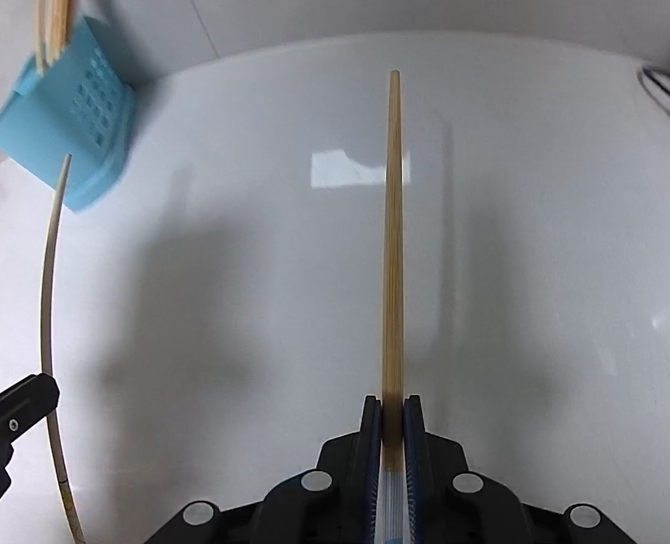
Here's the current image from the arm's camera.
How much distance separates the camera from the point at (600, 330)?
17.5 centimetres

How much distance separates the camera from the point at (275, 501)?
6.8 centimetres

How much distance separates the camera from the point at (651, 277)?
17.9 centimetres

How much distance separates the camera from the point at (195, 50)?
32.2 centimetres

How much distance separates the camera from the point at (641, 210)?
19.7 centimetres

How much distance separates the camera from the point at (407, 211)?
22.8 centimetres

